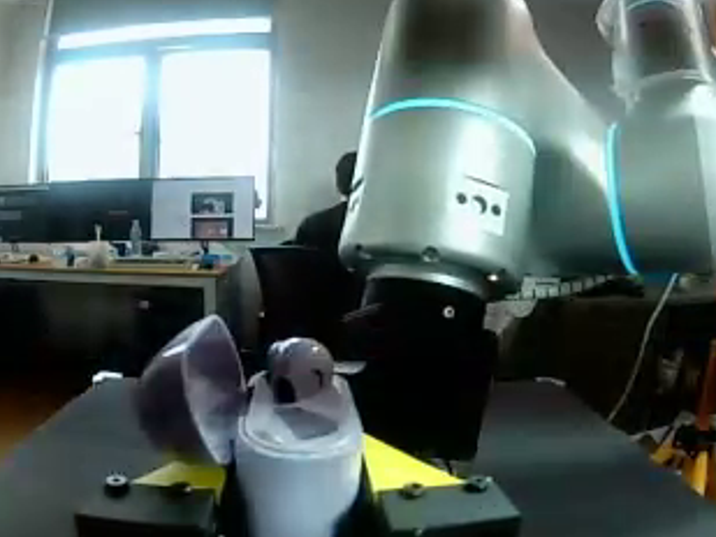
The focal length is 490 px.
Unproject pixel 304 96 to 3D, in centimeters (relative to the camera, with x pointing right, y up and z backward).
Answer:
(-30.4, 103.6, -279.3)

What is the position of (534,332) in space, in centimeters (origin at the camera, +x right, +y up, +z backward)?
(66.6, -23.9, -174.5)

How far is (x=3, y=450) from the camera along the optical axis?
1546 millimetres

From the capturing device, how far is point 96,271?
201.4 centimetres

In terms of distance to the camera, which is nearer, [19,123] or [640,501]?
[640,501]

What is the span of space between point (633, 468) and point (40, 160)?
11.281 ft

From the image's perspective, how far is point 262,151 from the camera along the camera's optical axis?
2883mm

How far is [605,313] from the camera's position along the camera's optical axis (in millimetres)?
1407

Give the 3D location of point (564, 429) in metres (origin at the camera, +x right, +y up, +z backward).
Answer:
(0.252, -0.192, -0.529)

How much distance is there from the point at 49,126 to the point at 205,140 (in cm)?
113.6

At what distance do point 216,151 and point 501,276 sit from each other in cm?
289.4

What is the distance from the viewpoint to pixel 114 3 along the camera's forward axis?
2.584m

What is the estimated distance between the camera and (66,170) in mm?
2764

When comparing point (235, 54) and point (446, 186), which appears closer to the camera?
point (446, 186)

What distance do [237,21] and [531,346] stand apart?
8.172 feet

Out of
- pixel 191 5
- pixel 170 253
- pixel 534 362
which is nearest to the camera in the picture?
pixel 534 362

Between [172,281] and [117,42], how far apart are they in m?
1.831

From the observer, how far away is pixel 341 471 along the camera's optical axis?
3.32 inches

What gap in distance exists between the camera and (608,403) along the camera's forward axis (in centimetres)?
145.1

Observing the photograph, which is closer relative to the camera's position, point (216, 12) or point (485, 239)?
point (485, 239)

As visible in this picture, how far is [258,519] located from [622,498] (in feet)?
1.387

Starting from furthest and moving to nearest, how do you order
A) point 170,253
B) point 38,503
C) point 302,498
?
point 170,253 → point 38,503 → point 302,498

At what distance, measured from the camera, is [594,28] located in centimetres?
279.7
